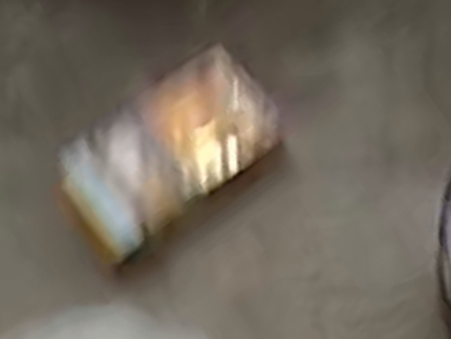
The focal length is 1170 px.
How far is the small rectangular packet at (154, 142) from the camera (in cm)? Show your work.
Edges: (74, 219), (257, 82)
Physical size ≈ 11.4 cm
Size in pixels = √((257 − 74)² + (219 − 82)²) = 229 px
Distance from the camera = focal length × physical size ÷ size in pixels = 1170 × 11.4 ÷ 229 = 58.2 cm
